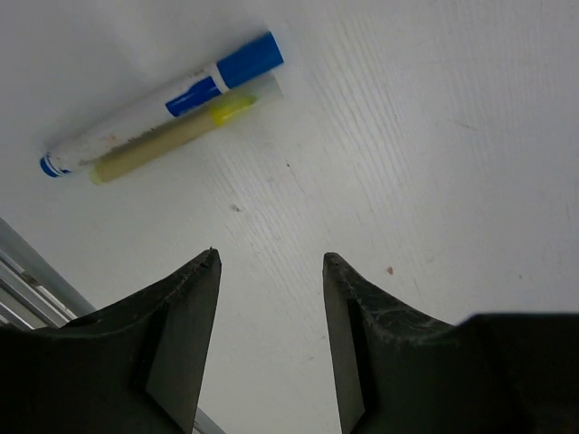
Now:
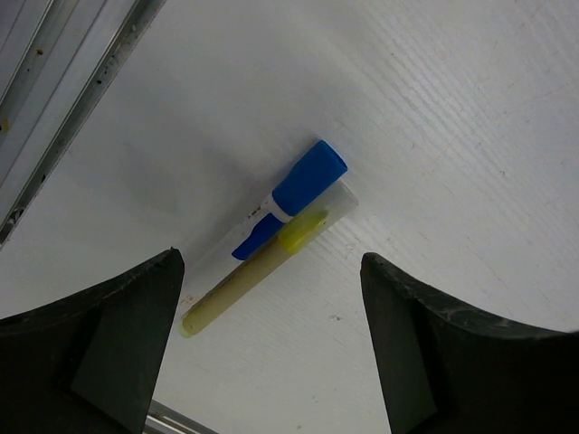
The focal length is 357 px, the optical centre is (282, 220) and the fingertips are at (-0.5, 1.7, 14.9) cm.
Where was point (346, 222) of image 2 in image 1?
[270, 112]
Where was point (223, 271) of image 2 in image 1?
[153, 121]
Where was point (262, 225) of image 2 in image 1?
[200, 86]
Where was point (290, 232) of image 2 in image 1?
[222, 105]
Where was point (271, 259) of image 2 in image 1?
[199, 125]
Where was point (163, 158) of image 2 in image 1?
out of view
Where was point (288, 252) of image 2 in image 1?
[215, 123]
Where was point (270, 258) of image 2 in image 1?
[198, 123]
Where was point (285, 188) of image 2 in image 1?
[229, 63]
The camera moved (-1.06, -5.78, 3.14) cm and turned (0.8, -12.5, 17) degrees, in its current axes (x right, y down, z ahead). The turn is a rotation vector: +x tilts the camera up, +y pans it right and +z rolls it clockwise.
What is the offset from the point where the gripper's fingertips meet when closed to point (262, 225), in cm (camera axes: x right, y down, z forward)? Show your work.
Same point in image 1: (200, 86)
Lens distortion: small
Without the rotation = (200, 86) rotated by (-0.8, 12.5, -17) degrees = (245, 114)
Parallax in y = 114 - 225 = -111 px
Pixels from centre = 114 - 220 = -106 px
Depth = (focal length × move down - pixels from centre × move ahead) / parallax = (357 × (-5.78) - (-106) × 3.14) / (-111) = (-2063.46 - (-332.84)) / (-111) = -1730.62 / (-111) = 15.6 cm
Right of the camera = (x - centre x) × depth / focal length = (262 - 282) × 15.6 / 357 = -0.9 cm
Down from the camera = (y - centre y) × depth / focal length = (225 - 220) × 15.6 / 357 = 0.2 cm
Offset = (right, down, depth) - fingertips = (-0.9, 0.2, 15.6) - (-0.5, 1.7, 14.9) = (-0.4, -1.5, 0.7) cm
Between the fingers? no
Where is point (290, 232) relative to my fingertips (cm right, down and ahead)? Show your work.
Same point in image 1: (222, 105)
Lens distortion: small
Without the rotation = (222, 105) rotated by (-0.8, 12.5, -17) degrees = (270, 124)
Parallax in y = 124 - 232 = -108 px
Pixels from centre = 124 - 220 = -96 px
Depth = (focal length × move down - pixels from centre × move ahead) / parallax = (357 × (-5.78) - (-96) × 3.14) / (-108) = (-2063.46 - (-301.44)) / (-108) = -1762.02 / (-108) = 16.3 cm
Right of the camera = (x - centre x) × depth / focal length = (290 - 282) × 16.3 / 357 = 0.4 cm
Down from the camera = (y - centre y) × depth / focal length = (232 - 220) × 16.3 / 357 = 0.5 cm
Offset = (right, down, depth) - fingertips = (0.4, 0.5, 16.3) - (-0.5, 1.7, 14.9) = (0.9, -1.2, 1.4) cm
Between the fingers? no
